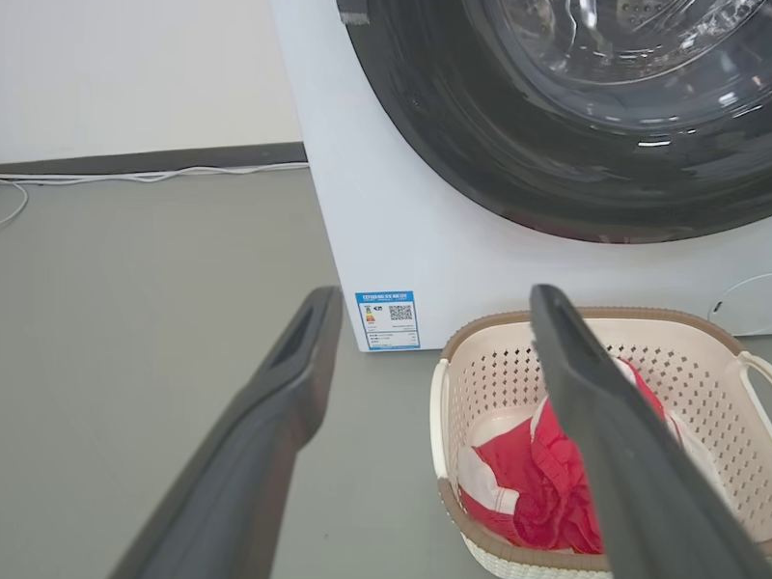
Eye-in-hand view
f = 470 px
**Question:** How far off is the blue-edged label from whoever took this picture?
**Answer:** Approx. 565 mm.

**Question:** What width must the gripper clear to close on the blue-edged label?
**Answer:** Approx. 66 mm.

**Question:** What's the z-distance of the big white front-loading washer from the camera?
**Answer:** Approx. 406 mm.

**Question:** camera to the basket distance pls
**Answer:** Approx. 495 mm.

